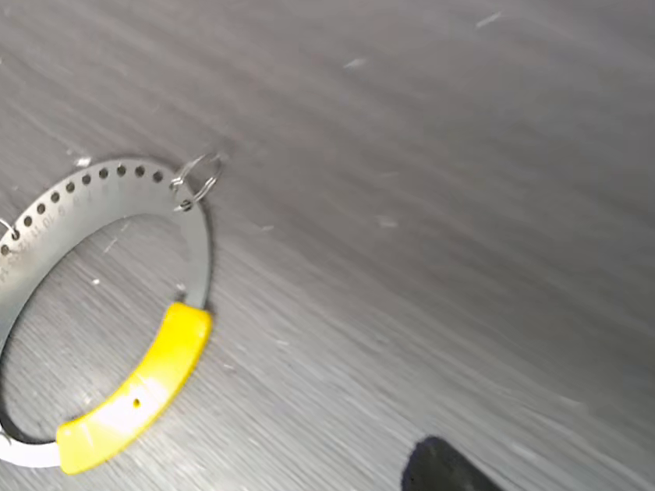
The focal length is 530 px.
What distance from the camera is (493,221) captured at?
19.3 centimetres

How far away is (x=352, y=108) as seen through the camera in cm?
19.6

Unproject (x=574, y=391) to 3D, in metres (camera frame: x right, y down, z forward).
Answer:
(0.067, 0.038, 0.191)

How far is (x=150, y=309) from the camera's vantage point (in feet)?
0.66

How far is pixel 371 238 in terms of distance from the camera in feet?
0.64

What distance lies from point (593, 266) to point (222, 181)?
0.12m

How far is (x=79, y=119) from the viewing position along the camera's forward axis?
20.2cm

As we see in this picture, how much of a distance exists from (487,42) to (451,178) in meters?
0.04

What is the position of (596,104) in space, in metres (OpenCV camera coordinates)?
(0.079, -0.043, 0.191)

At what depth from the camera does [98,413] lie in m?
0.20

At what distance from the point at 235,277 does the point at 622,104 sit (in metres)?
0.13

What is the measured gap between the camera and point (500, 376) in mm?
192

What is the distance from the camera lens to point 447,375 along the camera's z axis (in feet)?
0.63

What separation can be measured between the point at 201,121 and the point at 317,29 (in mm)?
55

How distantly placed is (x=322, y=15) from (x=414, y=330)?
0.357 ft

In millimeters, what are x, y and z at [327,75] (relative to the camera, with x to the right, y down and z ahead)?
(-1, -59, 196)

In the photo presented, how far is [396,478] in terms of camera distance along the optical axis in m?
0.19

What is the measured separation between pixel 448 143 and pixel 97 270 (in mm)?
138
